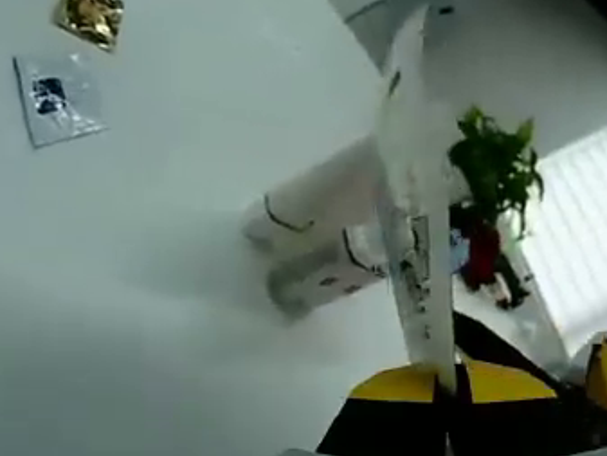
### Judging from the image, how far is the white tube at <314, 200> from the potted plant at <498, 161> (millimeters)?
The distance separating the white tube at <314, 200> and the potted plant at <498, 161> is roughly 869 mm.

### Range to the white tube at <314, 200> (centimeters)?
In camera coordinates, the white tube at <314, 200> has a depth of 28.7 cm.

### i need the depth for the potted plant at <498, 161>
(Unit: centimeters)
From the viewpoint of this photo, the potted plant at <498, 161> is 95.4 cm away.

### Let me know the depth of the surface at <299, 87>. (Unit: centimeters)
The surface at <299, 87> lies at roughly 55.8 cm from the camera.

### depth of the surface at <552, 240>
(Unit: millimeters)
Relative to the camera, the surface at <552, 240> sits at a depth of 1945 mm.

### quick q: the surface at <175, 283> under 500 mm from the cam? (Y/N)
Y

